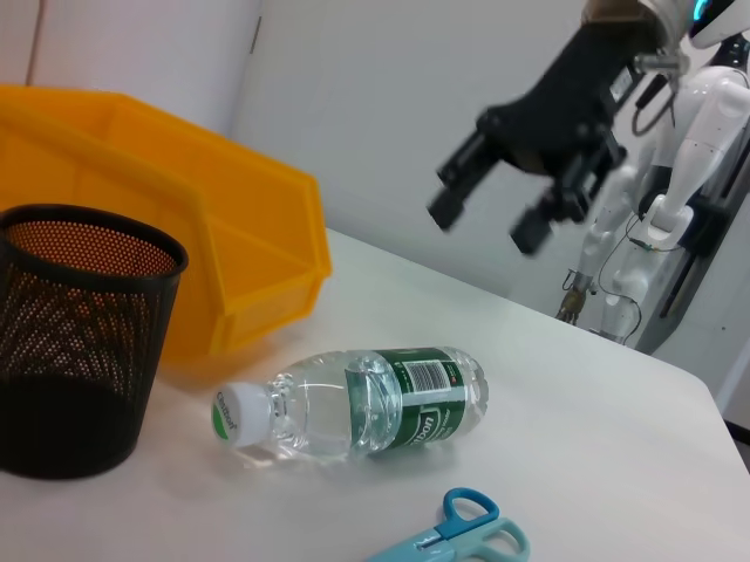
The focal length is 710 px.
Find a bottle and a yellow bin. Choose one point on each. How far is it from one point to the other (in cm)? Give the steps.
Bottle: pixel (340, 403), depth ≈ 38.3 cm
Yellow bin: pixel (106, 151), depth ≈ 40.6 cm
Offset across the image ≈ 19.3 cm
Depth offset = 40.6 − 38.3 = 2.3 cm
Total distance = √(offset across the image² + depth offset²) = √(19.3² + 2.3²) = 19.4 cm
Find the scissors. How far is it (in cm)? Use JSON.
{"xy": [457, 539], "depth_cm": 36.4}
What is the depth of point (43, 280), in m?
0.287
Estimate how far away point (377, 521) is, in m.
0.370
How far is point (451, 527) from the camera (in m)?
0.370
